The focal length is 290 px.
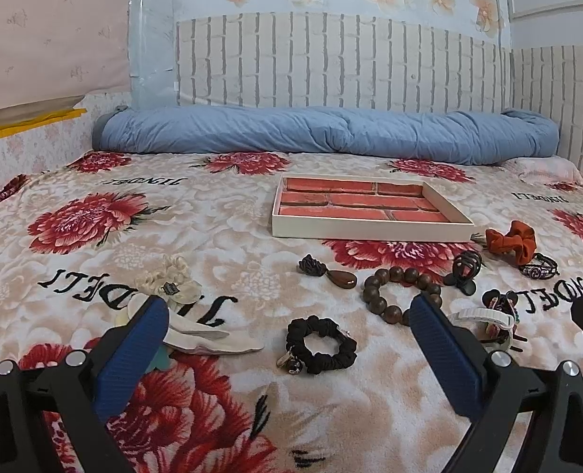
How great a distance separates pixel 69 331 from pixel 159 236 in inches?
8.57

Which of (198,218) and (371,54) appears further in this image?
(371,54)

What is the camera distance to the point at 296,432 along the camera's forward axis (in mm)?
168

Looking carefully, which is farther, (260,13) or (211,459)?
(260,13)

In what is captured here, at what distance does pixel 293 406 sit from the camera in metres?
0.190

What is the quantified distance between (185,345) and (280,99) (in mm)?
1298

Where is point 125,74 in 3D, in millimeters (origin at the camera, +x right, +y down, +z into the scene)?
(-803, -765, 1084)

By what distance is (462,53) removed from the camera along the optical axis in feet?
3.648

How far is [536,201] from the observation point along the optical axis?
2.034 feet

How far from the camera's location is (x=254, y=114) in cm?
98.5

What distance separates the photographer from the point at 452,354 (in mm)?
77

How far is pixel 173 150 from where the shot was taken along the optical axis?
37.97 inches

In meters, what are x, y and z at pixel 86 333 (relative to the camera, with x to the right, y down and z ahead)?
(-0.202, 0.101, 0.227)

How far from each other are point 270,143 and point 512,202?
773 millimetres

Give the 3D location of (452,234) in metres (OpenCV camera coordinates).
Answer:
(0.257, 0.001, 0.421)

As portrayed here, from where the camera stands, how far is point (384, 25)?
3.576ft

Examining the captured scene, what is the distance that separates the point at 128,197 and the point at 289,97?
0.984 metres

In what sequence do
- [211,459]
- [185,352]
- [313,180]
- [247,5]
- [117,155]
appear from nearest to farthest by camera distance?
1. [211,459]
2. [185,352]
3. [313,180]
4. [117,155]
5. [247,5]

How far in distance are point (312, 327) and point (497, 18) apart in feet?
6.059

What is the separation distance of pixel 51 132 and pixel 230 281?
3.038 feet

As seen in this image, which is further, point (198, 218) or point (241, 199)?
point (241, 199)

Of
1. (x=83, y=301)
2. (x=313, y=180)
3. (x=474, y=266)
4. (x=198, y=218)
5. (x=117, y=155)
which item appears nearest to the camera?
(x=83, y=301)

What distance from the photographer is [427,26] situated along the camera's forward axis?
3.501 feet
